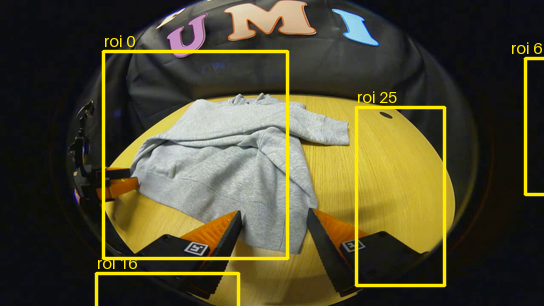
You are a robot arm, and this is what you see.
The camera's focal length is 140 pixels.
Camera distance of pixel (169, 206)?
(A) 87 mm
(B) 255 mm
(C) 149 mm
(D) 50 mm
C
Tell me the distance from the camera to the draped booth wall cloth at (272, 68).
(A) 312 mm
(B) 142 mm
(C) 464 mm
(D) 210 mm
C
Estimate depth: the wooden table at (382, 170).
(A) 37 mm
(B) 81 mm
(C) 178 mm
C
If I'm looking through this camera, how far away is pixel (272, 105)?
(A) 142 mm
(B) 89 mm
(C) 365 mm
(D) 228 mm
C
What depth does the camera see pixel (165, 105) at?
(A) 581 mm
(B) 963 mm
A
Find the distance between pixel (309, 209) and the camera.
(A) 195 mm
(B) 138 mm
B
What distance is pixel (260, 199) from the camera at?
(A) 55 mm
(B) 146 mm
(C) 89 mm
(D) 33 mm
B
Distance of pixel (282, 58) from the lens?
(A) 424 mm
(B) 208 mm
A
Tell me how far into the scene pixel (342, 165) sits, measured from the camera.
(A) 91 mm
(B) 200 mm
B
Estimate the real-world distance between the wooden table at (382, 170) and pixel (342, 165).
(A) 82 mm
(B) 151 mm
A
